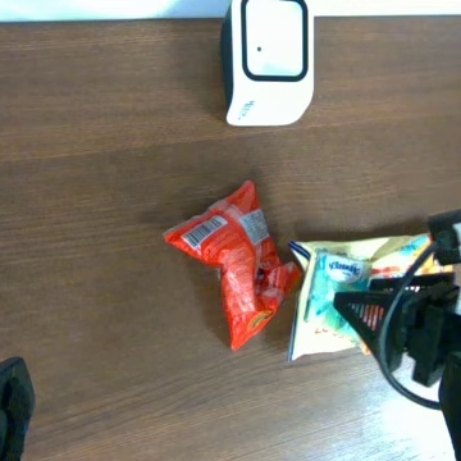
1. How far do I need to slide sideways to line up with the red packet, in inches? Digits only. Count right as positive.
-0.7
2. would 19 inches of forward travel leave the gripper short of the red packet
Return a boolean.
False
